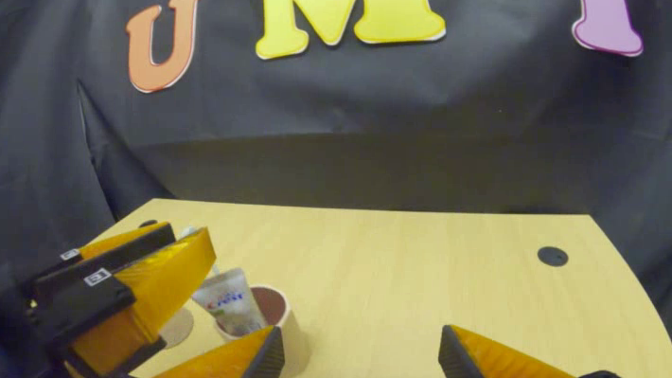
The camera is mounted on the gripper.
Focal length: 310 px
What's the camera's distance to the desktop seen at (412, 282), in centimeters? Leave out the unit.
39.3

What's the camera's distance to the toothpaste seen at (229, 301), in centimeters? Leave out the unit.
20.4

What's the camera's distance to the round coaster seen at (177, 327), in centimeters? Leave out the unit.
33.8

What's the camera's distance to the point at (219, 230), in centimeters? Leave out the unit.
59.7

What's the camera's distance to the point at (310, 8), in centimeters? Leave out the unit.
45.2

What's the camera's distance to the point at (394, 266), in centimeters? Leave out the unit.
43.2

